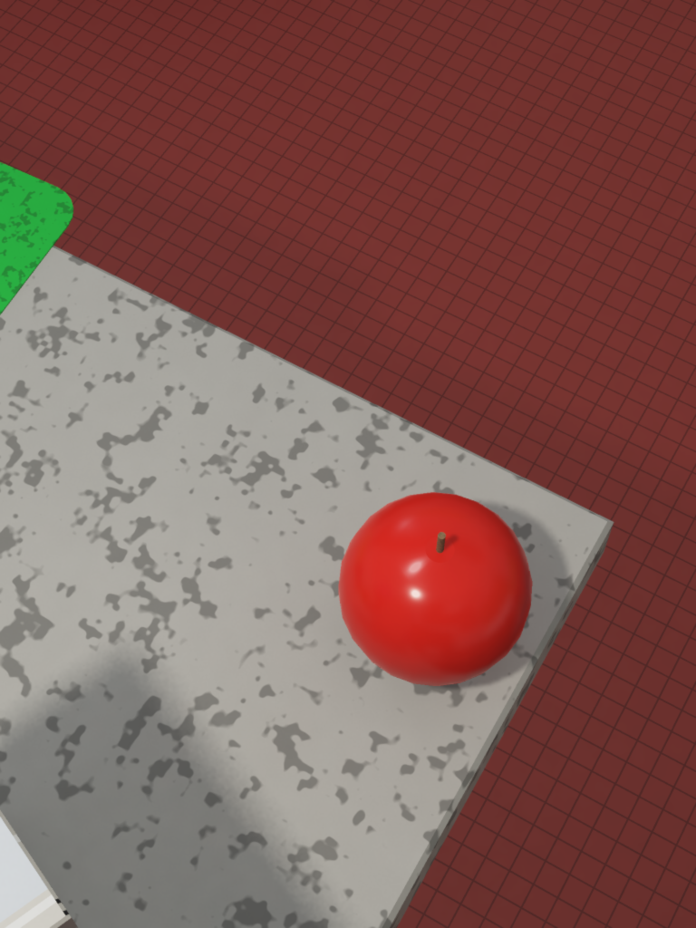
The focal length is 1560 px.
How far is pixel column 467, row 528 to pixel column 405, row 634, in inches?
1.6in
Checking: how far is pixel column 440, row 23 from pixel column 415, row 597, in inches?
62.9in
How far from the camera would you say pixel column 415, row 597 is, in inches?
19.5in
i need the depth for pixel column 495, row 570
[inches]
19.7in
